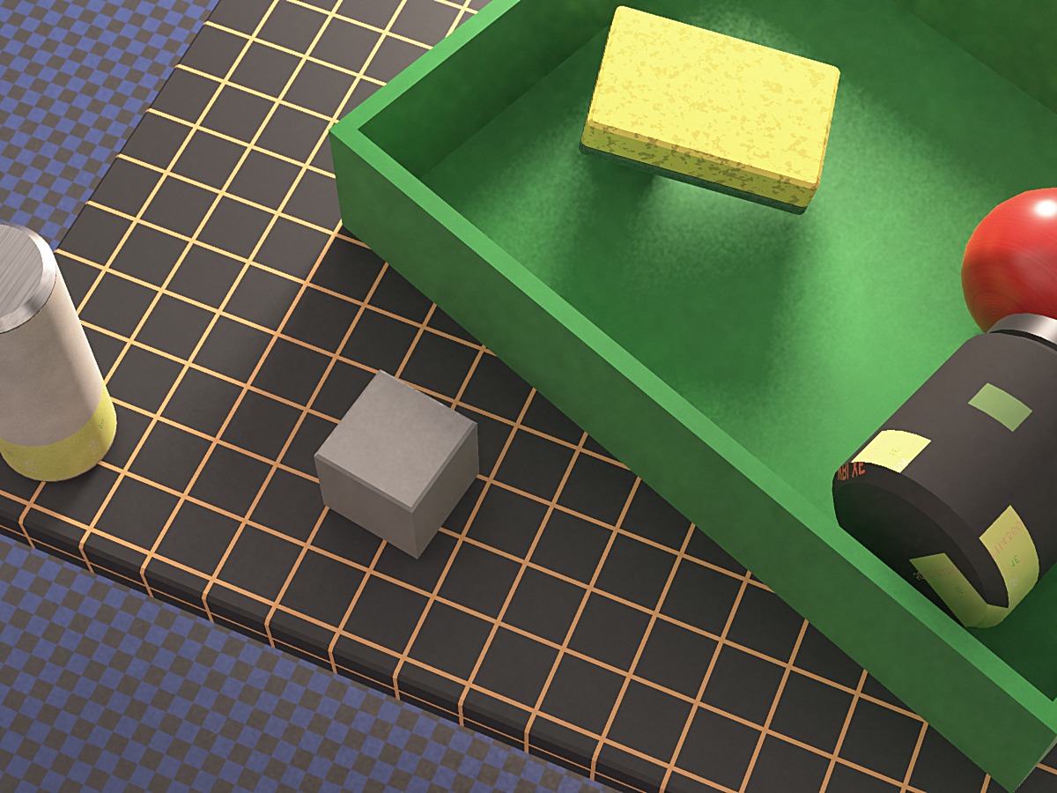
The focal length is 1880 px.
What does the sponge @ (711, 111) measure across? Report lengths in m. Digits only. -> 0.07
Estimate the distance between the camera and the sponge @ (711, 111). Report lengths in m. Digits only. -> 0.86
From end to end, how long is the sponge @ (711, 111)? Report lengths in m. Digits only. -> 0.11
